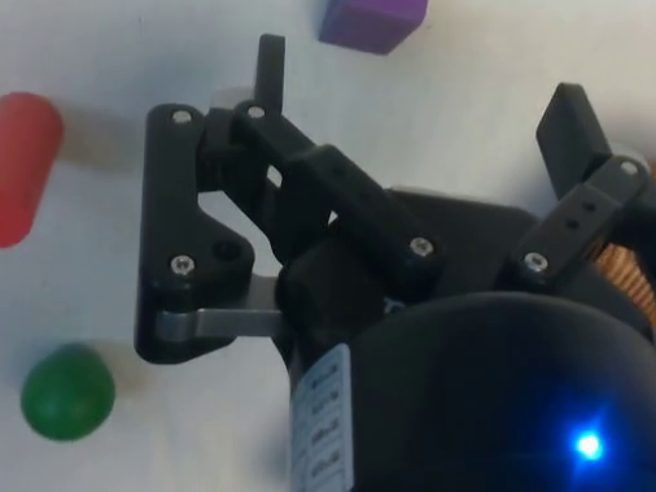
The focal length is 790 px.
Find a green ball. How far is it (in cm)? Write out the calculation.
Pixel: (68, 400)
Edge pixels: (44, 358), (90, 432)
Size in the image = sqrt((90 - 44)**2 + (432 - 358)**2) = 87 px
Actual size ~ 4.2 cm
Depth = focal length * actual size / size in the image = 790 * 4.2 / 87 = 38.1 cm
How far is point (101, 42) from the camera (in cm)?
30.1
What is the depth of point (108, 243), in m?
0.361
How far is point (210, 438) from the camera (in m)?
0.454
